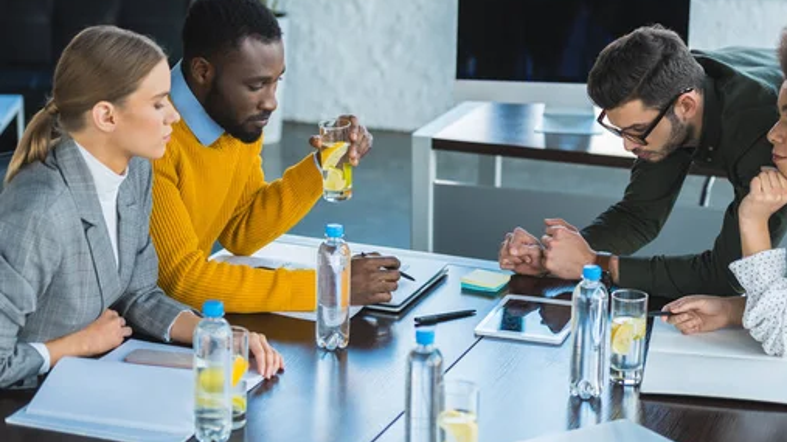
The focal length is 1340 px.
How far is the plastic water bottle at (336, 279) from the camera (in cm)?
212.7
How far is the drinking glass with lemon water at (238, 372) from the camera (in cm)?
180.0
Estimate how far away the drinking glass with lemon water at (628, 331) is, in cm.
201.6
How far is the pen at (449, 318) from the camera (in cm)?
227.1
